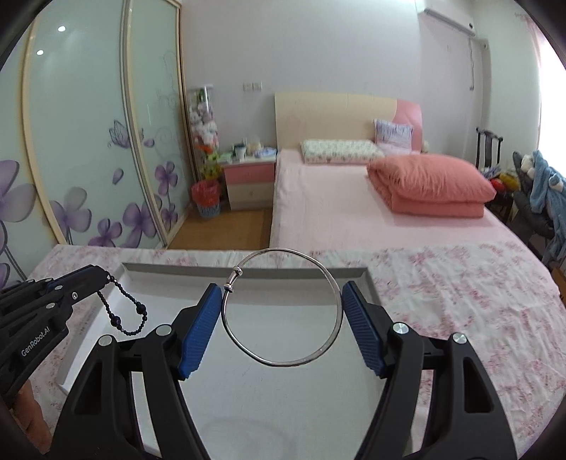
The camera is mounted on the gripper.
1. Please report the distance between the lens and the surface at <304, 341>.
about 0.192 m
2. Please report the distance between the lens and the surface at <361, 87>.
about 1.660 m
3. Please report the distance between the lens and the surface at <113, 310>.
about 0.212 m
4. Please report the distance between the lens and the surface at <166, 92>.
about 1.399 m
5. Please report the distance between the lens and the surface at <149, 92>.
about 1.171 m
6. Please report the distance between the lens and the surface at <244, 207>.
about 1.981 m
